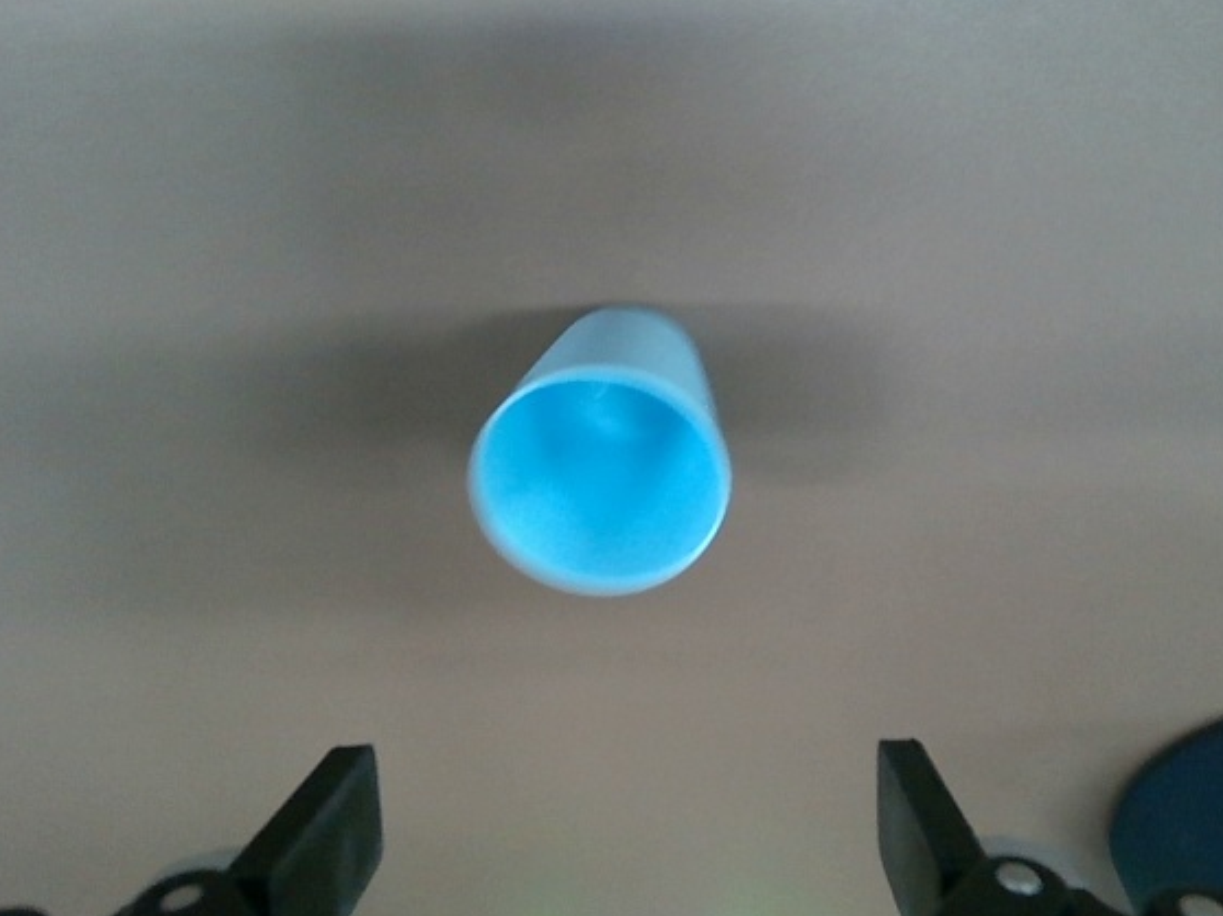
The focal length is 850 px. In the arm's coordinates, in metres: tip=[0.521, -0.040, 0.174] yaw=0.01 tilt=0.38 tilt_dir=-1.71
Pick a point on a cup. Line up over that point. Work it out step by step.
Cup: at (601, 463)
Where the gripper would land: (681, 375)
Error right in the image ≈ -0.029 m
Error up in the image ≈ -0.028 m
Image right, in the arm's axes = (cos(yaw), sin(yaw)) = (cos(0.01), sin(0.01)) = (1.000, 0.010)
Image up, in the arm's axes = (-sin(yaw), cos(yaw)) = (-0.010, 1.000)
Move = error right × image right + error up × image up = -0.029 × (1.000, 0.010) + (-0.028) × (-0.010, 1.000) = (-0.029, -0.028) m
Target = tip + move = (0.521, -0.040) + (-0.029, -0.028) = (0.492, -0.068) m
Distance to move = √((-0.029)² + (-0.028)²) = 0.040 m
Lined up already (within 0.02 m)? 0.040 ≥ 0.02, so no
